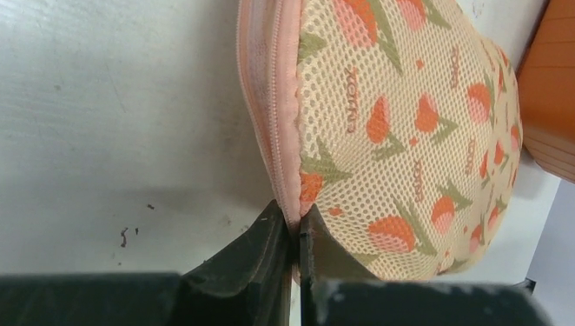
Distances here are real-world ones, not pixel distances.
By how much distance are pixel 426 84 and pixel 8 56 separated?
0.522 feet

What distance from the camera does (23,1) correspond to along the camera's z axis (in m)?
0.118

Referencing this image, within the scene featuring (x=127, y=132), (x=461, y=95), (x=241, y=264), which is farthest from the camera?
(x=461, y=95)

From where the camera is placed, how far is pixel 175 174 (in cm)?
16.6

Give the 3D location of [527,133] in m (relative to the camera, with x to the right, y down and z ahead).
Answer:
(0.256, -0.031, 0.384)

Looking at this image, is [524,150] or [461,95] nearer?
[461,95]

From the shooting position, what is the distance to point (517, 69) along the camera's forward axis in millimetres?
380

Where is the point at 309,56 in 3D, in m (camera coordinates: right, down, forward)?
(0.007, -0.033, 0.118)

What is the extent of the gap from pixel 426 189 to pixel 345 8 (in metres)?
0.102

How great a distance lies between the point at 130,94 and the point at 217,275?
95 millimetres

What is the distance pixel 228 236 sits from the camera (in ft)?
0.637

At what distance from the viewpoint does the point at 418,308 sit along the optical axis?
3.1 centimetres

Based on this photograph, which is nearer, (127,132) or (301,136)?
(301,136)

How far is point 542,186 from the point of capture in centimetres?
56.8

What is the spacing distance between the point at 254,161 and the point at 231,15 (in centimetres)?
6.9

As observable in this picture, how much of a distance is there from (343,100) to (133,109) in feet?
0.264

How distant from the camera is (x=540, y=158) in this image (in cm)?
44.5

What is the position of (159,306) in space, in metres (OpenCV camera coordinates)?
(-0.011, 0.013, 0.033)

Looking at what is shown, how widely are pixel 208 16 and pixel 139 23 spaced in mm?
29

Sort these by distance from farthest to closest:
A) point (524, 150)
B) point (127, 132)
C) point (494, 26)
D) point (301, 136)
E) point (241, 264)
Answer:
point (524, 150) → point (494, 26) → point (127, 132) → point (301, 136) → point (241, 264)

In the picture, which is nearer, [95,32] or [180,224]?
[95,32]

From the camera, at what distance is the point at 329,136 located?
0.128 metres

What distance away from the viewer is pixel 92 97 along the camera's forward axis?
0.137 metres
